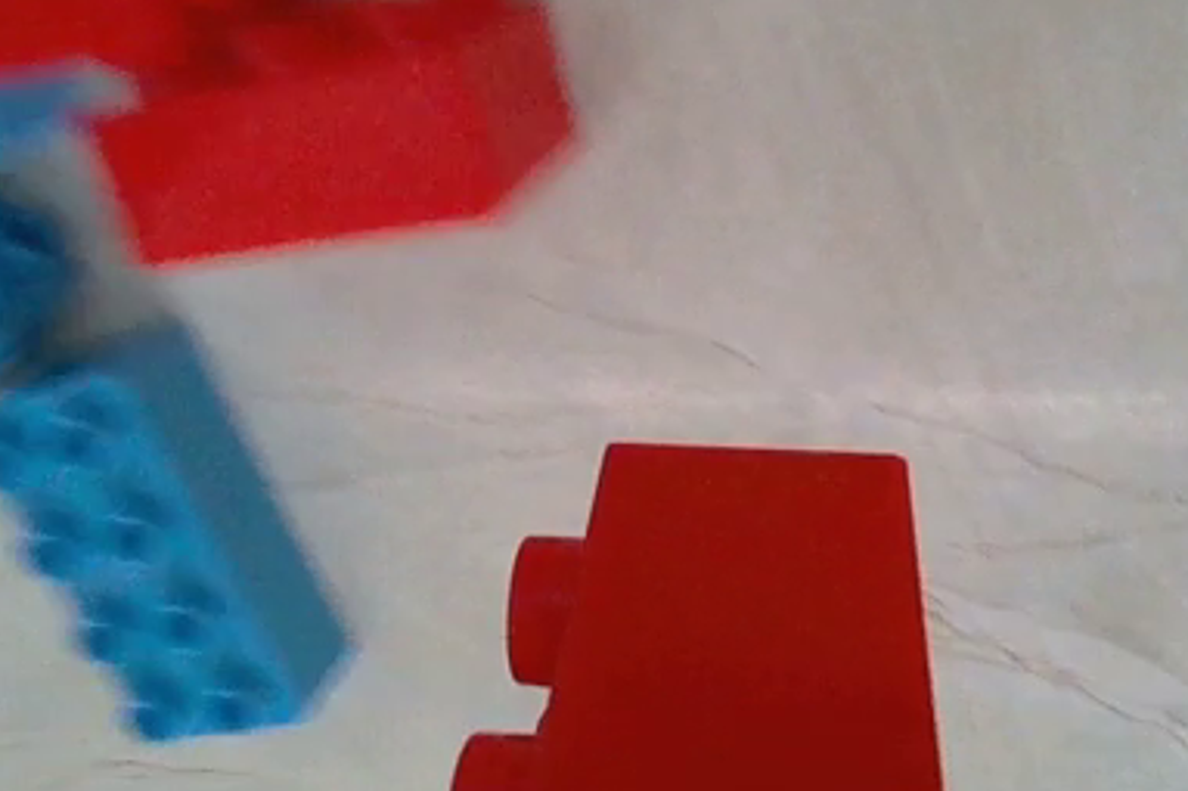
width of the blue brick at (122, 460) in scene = 3.3 centimetres
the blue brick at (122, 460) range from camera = 17.4 centimetres
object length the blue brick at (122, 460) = 6.2 centimetres
